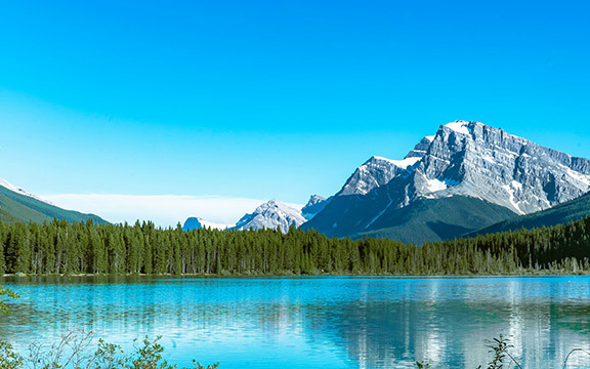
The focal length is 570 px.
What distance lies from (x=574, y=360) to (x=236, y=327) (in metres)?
24.6

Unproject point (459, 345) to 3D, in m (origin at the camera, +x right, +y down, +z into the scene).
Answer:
(9.37, 9.19, 31.61)

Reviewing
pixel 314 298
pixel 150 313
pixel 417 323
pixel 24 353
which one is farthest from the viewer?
pixel 314 298

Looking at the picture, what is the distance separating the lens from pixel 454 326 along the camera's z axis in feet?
135

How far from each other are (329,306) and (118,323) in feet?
76.6

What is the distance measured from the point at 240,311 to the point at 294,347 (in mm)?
23358

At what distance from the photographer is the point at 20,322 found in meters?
42.4

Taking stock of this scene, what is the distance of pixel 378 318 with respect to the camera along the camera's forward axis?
48209mm

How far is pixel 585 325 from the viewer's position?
40.2m

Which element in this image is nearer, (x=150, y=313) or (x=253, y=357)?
(x=253, y=357)

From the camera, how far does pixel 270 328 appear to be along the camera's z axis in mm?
42413

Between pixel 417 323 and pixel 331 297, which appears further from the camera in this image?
pixel 331 297

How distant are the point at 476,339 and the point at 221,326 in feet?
63.3

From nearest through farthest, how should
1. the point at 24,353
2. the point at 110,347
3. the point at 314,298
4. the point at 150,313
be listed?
1. the point at 110,347
2. the point at 24,353
3. the point at 150,313
4. the point at 314,298

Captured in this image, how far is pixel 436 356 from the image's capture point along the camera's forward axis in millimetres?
28305

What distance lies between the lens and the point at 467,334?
36.5m

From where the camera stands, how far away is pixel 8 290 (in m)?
11.8

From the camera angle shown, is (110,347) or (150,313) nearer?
(110,347)

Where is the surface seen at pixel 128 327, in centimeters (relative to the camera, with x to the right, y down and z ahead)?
(-1215, 1054, 4212)

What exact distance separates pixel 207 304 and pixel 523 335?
36.6 m

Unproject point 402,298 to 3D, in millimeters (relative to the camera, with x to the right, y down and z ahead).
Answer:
(13824, 14753, 72385)

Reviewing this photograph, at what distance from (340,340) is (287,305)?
26584mm

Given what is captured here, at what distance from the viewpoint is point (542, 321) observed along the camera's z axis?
44.0m
